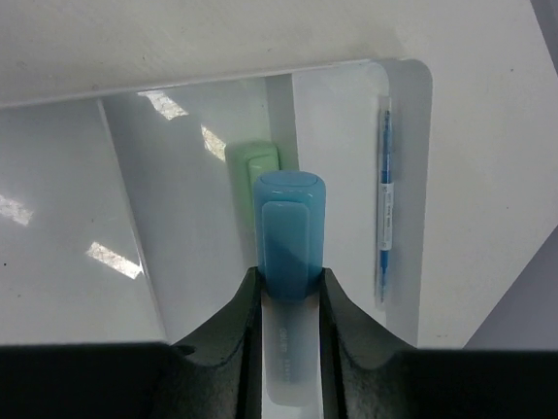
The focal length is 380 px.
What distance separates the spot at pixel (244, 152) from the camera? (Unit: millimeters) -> 195 mm.
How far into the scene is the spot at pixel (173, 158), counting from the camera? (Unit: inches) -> 7.4 in.
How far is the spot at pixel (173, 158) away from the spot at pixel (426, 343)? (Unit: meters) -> 0.272 m.
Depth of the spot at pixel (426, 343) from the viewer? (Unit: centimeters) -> 33.0 cm.
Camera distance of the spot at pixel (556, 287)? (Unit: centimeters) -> 37.0 cm.
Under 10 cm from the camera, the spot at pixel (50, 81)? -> Nope.
